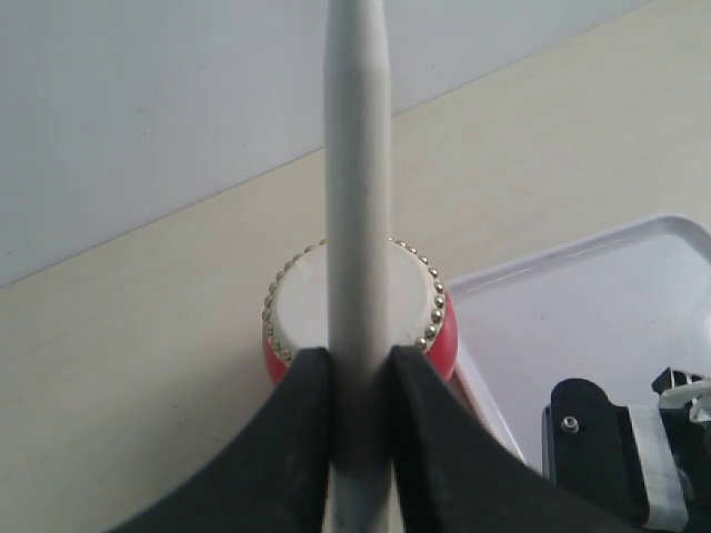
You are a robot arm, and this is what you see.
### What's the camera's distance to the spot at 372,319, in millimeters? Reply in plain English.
The range from the camera to the spot at 372,319 is 106 millimeters.

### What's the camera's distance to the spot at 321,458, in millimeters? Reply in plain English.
The range from the camera to the spot at 321,458 is 94 millimeters.

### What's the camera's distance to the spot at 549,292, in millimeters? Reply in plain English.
The range from the camera to the spot at 549,292 is 467 millimeters.

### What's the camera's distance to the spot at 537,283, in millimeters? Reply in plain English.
The range from the camera to the spot at 537,283 is 474 millimeters.

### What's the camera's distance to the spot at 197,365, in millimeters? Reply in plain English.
The range from the camera to the spot at 197,365 is 464 millimeters.

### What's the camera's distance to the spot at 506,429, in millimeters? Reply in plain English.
The range from the camera to the spot at 506,429 is 387 millimeters.

